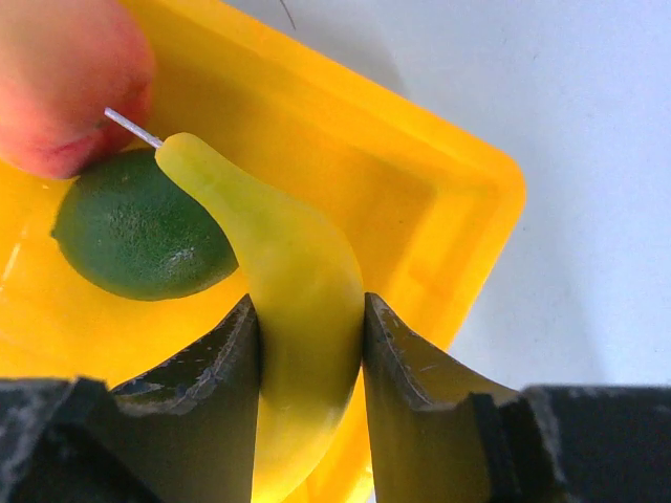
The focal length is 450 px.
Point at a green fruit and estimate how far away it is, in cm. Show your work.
Position in the image: (143, 241)
Edge pixels: (83, 174), (188, 295)
Apparent size = sqrt((188 - 83)**2 + (295 - 174)**2) = 160 px
Physical size ~ 6.5 cm
Distance = focal length * physical size / apparent size = 450 * 6.5 / 160 = 18.3 cm
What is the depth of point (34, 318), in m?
0.231
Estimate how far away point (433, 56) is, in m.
0.232
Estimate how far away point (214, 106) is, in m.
0.224
